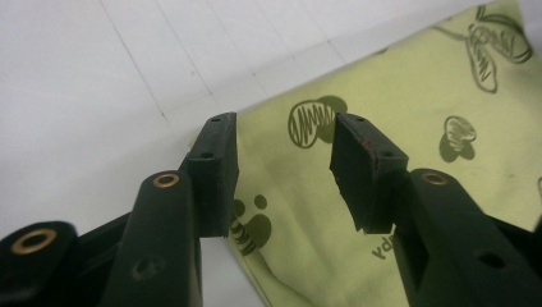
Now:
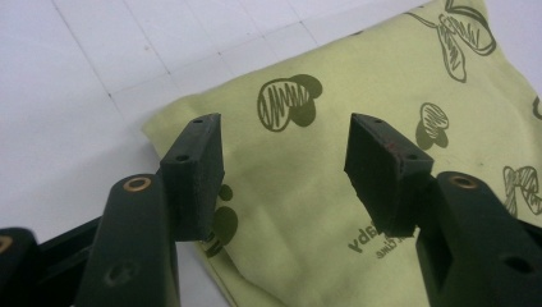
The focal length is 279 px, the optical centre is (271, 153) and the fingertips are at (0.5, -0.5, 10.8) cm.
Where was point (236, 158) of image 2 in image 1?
[269, 171]
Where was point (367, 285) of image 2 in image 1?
[389, 290]
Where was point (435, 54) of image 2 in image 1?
[462, 66]
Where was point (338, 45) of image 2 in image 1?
[362, 65]
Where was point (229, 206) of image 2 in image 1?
[264, 214]
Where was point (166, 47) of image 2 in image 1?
[209, 71]
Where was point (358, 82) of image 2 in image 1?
[381, 97]
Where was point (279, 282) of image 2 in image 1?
[308, 282]
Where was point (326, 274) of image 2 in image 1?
[351, 277]
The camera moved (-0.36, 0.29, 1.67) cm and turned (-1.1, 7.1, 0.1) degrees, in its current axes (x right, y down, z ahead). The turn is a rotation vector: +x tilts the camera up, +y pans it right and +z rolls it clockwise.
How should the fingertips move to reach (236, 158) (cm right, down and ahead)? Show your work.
Same point in image 1: (269, 171)
Lens distortion: small
Without the rotation = (269, 171) rotated by (1.1, -7.1, -0.1) degrees = (234, 166)
Parallax in y = 166 - 158 = 8 px, too small to triangulate
Estimated depth ≈ 12.3 cm
Right of the camera = (x - centre x) · depth / focal length = (236 - 271) · 12.3 / 279 = -1.5 cm
Down from the camera = (y - centre y) · depth / focal length = (158 - 153) · 12.3 / 279 = 0.2 cm
From the fingertips = (right, down, depth) - fingertips = (-1.5, 0.2, 12.3) - (0.5, -0.5, 10.8) = (-2.0, 0.7, 1.5) cm
Between the fingers? maybe
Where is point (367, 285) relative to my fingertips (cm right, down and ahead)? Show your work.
Same point in image 1: (389, 290)
Lens distortion: small
Without the rotation = (389, 290) rotated by (1.1, -7.1, -0.1) degrees = (349, 278)
Parallax in x = 349 - 367 = -18 px
Pixels from centre = 349 - 271 = 78 px
Depth = (focal length · move right - pixels from centre · move ahead) / parallax = (279 · (-0.36) - 78 · 1.67) / (-18) = (-100.44 - 130.26) / (-18) = -230.7 / (-18) = 12.8 cm
Right of the camera = (x - centre x) · depth / focal length = (367 - 271) · 12.8 / 279 = 4.4 cm
Down from the camera = (y - centre y) · depth / focal length = (285 - 153) · 12.8 / 279 = 6.1 cm
From the fingertips = (right, down, depth) - fingertips = (4.4, 6.1, 12.8) - (0.5, -0.5, 10.8) = (3.9, 6.6, 2.0) cm
Between the fingers? no
